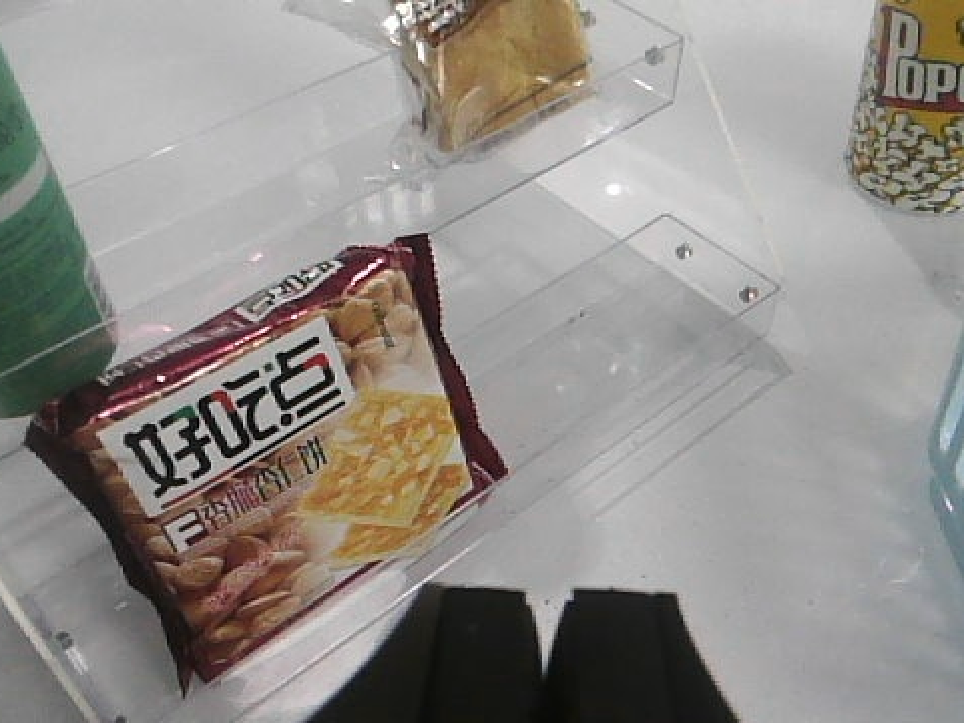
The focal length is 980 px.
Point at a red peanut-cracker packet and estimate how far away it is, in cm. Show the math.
Pixel: (292, 446)
Endpoints: (115, 550), (446, 349)
Apparent size = √((446 − 115)² + (550 − 349)²) = 387 px
Physical size ≈ 13.4 cm
Depth = focal length × physical size / apparent size = 980 × 13.4 / 387 = 33.9 cm
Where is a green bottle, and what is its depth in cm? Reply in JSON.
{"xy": [7, 302], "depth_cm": 29.8}
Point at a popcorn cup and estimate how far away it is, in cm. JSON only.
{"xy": [930, 51], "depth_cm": 49.0}
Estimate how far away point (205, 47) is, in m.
0.680
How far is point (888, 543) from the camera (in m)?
0.421
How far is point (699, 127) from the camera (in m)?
0.618
